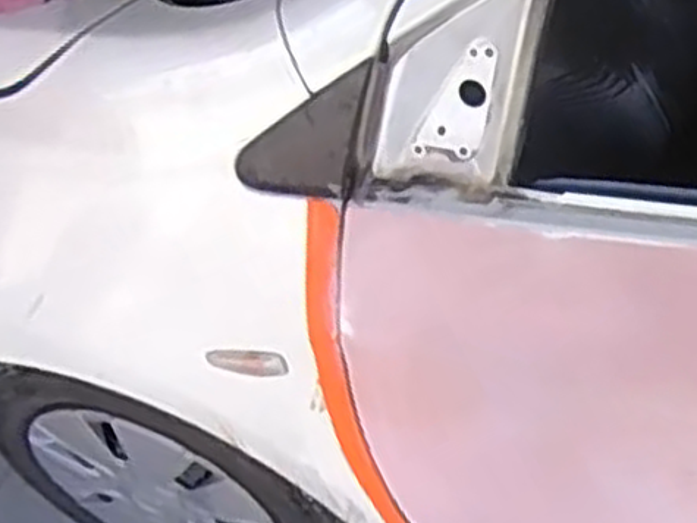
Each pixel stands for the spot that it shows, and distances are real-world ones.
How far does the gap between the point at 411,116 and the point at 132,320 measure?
2.410ft

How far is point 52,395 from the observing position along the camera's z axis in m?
1.444

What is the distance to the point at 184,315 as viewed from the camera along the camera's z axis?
145.4 centimetres

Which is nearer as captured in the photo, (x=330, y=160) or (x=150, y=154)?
(x=330, y=160)

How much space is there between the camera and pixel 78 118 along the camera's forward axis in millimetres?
1150

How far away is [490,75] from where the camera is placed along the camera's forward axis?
2.674 feet

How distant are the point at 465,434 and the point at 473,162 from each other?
1.056 ft

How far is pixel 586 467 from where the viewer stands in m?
0.991

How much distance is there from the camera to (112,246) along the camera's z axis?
136.2 centimetres

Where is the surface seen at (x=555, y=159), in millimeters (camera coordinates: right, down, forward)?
(190, -93, 908)

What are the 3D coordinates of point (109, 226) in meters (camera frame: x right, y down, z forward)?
(-0.289, -0.044, 1.334)

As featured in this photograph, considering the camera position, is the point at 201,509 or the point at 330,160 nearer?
the point at 330,160

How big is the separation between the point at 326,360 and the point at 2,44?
1.519 feet

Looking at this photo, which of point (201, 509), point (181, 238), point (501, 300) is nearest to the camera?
point (501, 300)

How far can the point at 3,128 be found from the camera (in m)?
1.184

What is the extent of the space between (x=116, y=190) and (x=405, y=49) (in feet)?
1.837

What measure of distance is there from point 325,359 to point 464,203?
0.844 ft

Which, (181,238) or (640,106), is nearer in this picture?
(640,106)

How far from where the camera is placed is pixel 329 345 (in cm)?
102.5

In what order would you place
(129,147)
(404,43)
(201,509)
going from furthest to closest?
(201,509)
(129,147)
(404,43)

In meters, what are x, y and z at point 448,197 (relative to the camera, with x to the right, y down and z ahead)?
(0.088, -0.055, 0.875)

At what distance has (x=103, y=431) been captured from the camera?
4.835ft

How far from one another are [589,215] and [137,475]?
0.920m
